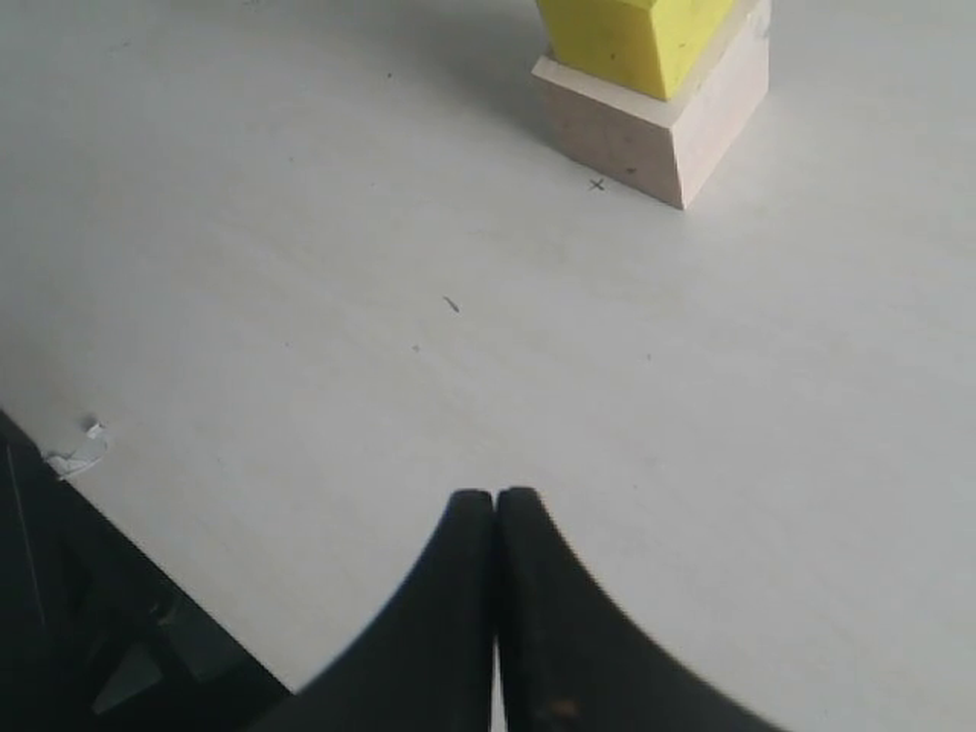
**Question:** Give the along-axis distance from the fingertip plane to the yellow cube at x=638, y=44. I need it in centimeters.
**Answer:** approx. 23.3 centimeters

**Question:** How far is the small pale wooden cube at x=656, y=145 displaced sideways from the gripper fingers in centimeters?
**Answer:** right 8.2 centimeters

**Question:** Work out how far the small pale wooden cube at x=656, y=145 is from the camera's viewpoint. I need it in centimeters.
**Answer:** approx. 35.7 centimeters

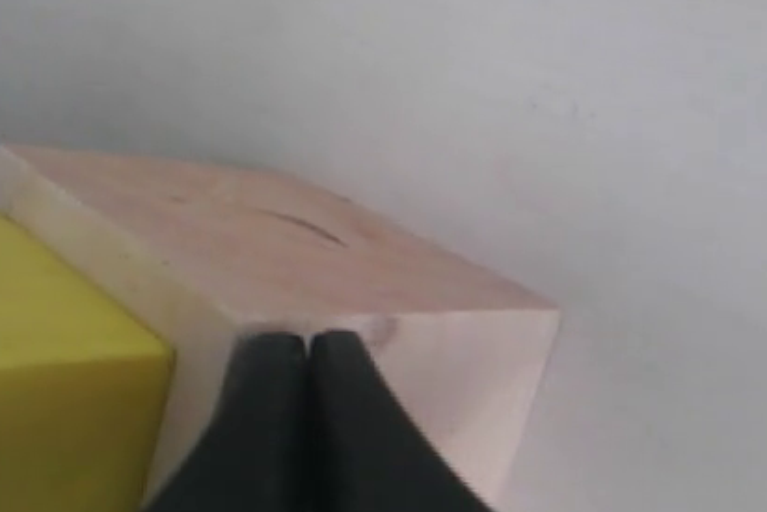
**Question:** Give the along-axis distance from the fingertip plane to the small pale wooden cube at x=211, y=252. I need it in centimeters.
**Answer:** approx. 2.6 centimeters

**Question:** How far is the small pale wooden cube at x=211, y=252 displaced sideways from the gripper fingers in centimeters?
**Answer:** left 1.5 centimeters

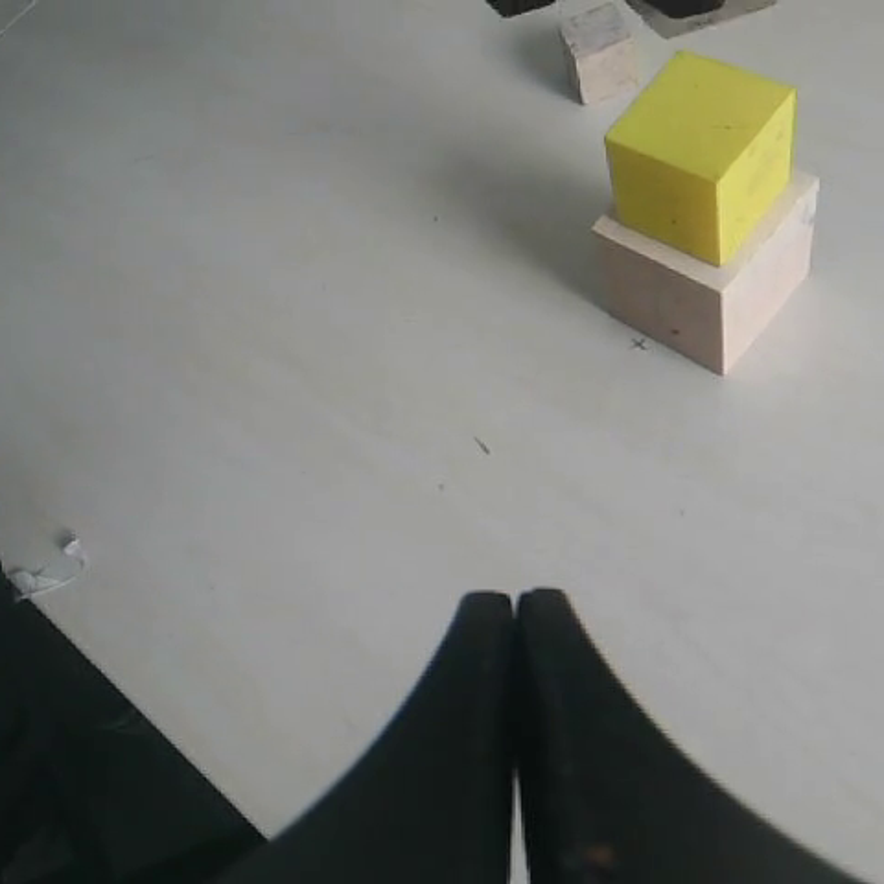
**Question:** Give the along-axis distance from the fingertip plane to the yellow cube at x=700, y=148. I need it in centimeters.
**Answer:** approx. 30.4 centimeters

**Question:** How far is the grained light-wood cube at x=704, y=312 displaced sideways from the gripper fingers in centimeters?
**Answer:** right 10.3 centimeters

